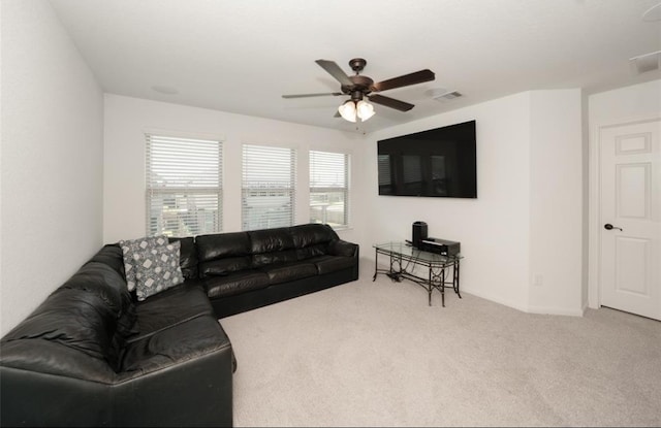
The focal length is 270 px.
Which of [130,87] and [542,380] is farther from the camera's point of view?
[130,87]

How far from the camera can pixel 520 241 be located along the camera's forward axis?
3.26 metres

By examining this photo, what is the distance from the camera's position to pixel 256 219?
4.36m

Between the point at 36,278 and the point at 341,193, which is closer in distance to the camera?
the point at 36,278

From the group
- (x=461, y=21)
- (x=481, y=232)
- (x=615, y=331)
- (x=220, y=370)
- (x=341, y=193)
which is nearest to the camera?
(x=220, y=370)

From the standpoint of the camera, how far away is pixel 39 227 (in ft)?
5.20

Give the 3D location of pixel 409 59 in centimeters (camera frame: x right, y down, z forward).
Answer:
(69, -136, 237)

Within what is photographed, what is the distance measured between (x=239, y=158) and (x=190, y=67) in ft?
5.31

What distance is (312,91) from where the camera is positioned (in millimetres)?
3094

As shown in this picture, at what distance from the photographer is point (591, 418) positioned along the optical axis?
1672 mm

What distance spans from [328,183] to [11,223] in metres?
4.15

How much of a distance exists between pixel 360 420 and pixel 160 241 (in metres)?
2.62

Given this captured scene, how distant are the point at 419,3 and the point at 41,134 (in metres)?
2.41

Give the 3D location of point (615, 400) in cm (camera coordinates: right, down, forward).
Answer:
(190, 125, 181)

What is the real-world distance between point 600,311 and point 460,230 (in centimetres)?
174

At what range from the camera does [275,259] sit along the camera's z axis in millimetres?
3895

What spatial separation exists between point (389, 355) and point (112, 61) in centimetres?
359

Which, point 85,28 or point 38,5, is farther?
point 85,28

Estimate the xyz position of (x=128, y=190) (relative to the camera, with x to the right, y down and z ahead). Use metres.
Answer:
(-2.52, -0.30, 3.38)

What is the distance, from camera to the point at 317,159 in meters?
4.94

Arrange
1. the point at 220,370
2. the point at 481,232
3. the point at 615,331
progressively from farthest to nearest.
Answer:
the point at 481,232
the point at 615,331
the point at 220,370

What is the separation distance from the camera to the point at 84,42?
215cm

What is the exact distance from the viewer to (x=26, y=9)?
1440mm
